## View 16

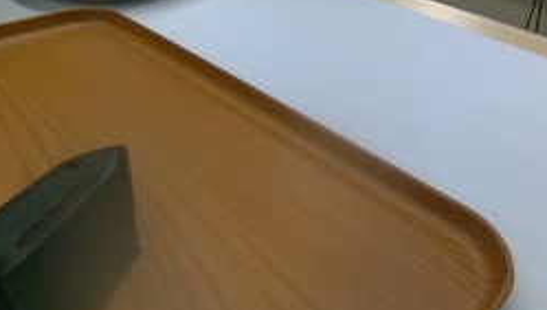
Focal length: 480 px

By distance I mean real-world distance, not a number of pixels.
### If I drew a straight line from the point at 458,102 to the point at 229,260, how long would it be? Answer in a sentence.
They're about 19.7 cm apart.

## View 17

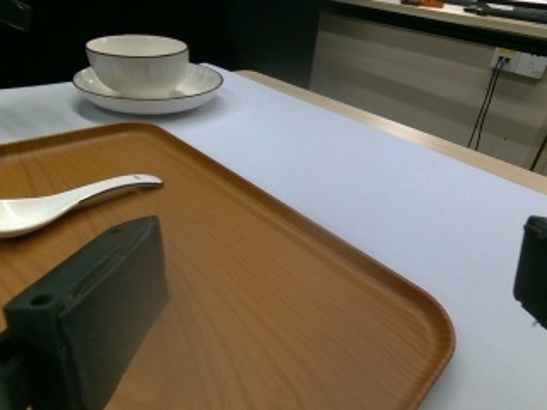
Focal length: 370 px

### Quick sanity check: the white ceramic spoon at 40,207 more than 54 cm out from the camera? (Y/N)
N

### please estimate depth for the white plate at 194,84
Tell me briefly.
Close to 51.8 cm.

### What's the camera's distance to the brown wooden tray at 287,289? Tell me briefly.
Approximately 22.7 cm.

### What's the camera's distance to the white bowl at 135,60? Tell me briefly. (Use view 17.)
Looks like 41.5 cm.

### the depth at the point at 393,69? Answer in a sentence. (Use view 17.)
The camera is 144.6 cm from the point at 393,69.

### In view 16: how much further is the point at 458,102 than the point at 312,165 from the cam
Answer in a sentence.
Depth difference is 5.9 cm.

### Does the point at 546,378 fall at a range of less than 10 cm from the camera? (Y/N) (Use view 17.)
N

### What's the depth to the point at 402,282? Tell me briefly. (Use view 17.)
About 22.3 cm.

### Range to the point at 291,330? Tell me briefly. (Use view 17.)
Approximately 20.2 cm.

